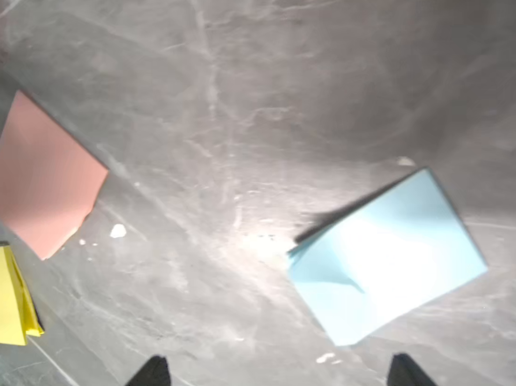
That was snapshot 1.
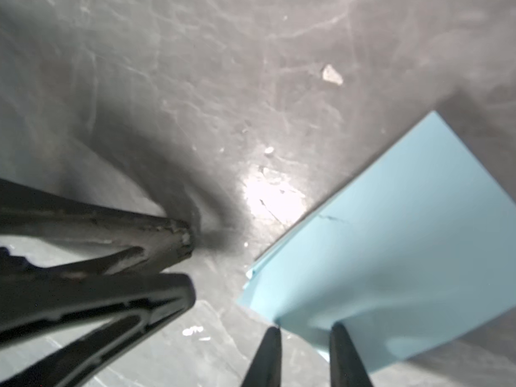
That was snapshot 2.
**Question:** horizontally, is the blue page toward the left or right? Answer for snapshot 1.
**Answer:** Right

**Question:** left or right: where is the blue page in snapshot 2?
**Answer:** Right

